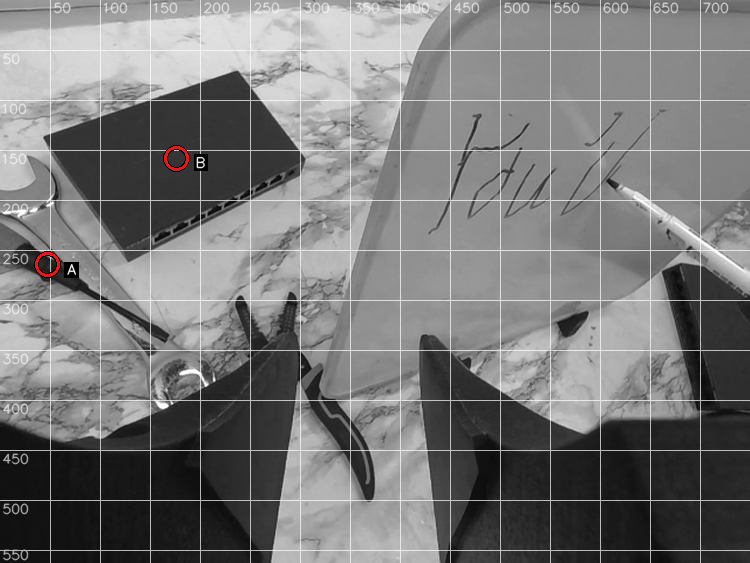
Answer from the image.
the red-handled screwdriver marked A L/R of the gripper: Left
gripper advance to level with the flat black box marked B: 21.6 cm
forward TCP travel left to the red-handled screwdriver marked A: 12.1 cm
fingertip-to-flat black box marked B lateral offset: Left by 14.7 cm
